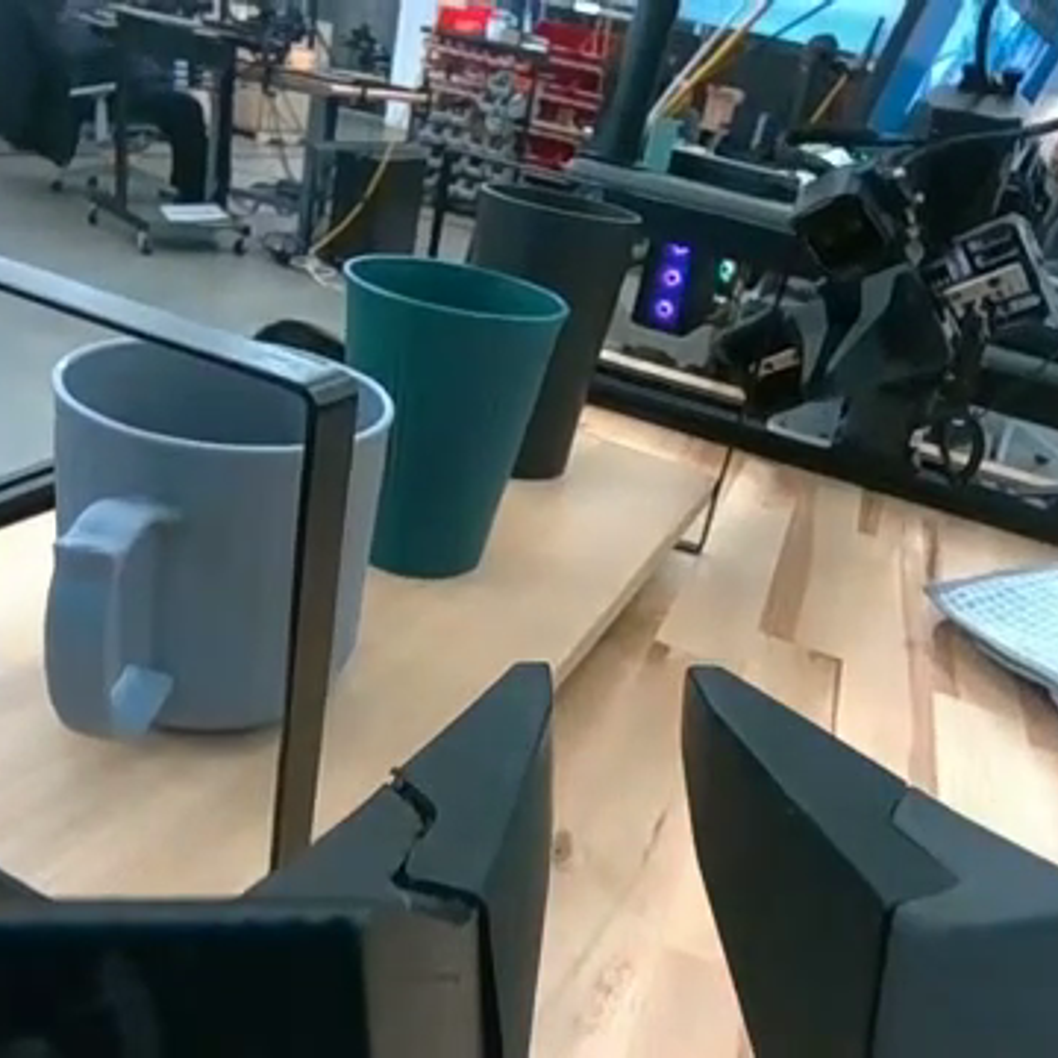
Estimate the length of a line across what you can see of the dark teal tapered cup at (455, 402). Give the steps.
Physical size ≈ 12.3 cm
Opposite edges: (455, 265), (455, 574)
Size in the image = 574 - 265 = 309 px
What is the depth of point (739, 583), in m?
0.539
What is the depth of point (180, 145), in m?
4.492
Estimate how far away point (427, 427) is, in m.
0.345
